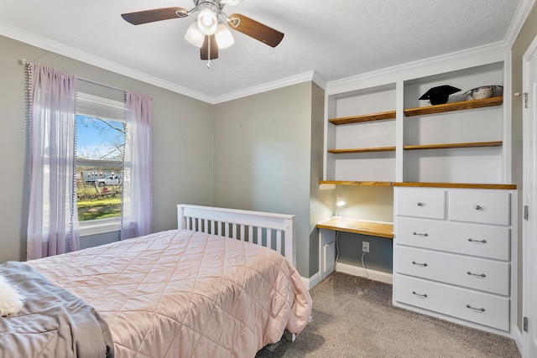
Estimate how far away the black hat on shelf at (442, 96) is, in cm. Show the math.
Edge pixels: (418, 98), (460, 91)
True size ≈ 41.0 cm
Size in the image = √((460 - 418)² + (98 - 91)²) = 43 px
Focal length ≈ 250 px
Distance = focal length · true size / size in the image = 250 · 41.0 / 43 = 238.4 cm
